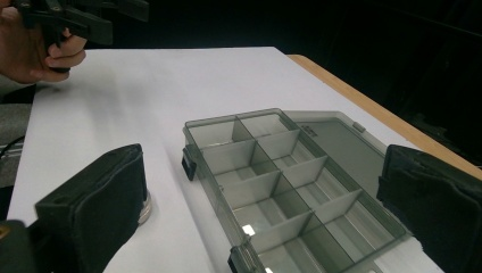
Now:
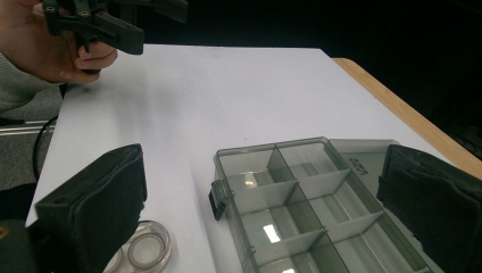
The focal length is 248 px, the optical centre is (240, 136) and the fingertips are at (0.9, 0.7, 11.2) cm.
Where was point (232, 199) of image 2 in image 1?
[202, 158]
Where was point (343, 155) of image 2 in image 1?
[297, 123]
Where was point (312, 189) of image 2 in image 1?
[271, 149]
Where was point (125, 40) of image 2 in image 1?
[96, 31]
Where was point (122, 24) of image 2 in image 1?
[92, 17]
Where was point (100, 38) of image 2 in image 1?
[72, 30]
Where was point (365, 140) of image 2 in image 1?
[315, 111]
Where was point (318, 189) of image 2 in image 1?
[277, 150]
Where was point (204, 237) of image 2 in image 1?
[180, 196]
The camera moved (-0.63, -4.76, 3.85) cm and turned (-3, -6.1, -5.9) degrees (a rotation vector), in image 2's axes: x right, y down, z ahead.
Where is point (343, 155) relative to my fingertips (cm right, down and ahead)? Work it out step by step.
Same point in image 1: (297, 123)
Lens distortion: small
With the camera's turn undone = (297, 123) rotated by (3, 6.1, 5.9) degrees = (328, 117)
Parallax in y = 117 - 155 = -38 px
Pixels from centre = 117 - 136 = -19 px
Depth = (focal length · move down - pixels from centre · move ahead) / parallax = (248 · (-4.76) - (-19) · 3.85) / (-38) = (-1180.48 - (-73.15)) / (-38) = -1107.33 / (-38) = 29.1 cm
Right of the camera = (x - centre x) · depth / focal length = (343 - 240) · 29.1 / 248 = 12.1 cm
Down from the camera = (y - centre y) · depth / focal length = (155 - 136) · 29.1 / 248 = 2.2 cm
Offset = (right, down, depth) - fingertips = (12.1, 2.2, 29.1) - (0.9, 0.7, 11.2) = (11.2, 1.5, 17.9) cm
Between the fingers? no
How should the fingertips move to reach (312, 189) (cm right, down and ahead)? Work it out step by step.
Same point in image 1: (271, 149)
Lens distortion: small
With the camera's turn undone = (271, 149) rotated by (3, 6.1, 5.9) degrees = (297, 141)
Parallax in y = 141 - 189 = -48 px
Pixels from centre = 141 - 136 = 5 px
Depth = (focal length · move down - pixels from centre · move ahead) / parallax = (248 · (-4.76) - 5 · 3.85) / (-48) = (-1180.48 - 19.25) / (-48) = -1199.73 / (-48) = 25.0 cm
Right of the camera = (x - centre x) · depth / focal length = (312 - 240) · 25.0 / 248 = 7.3 cm
Down from the camera = (y - centre y) · depth / focal length = (189 - 136) · 25.0 / 248 = 5.3 cm
Offset = (right, down, depth) - fingertips = (7.3, 5.3, 25.0) - (0.9, 0.7, 11.2) = (6.4, 4.6, 13.8) cm
Between the fingers? no
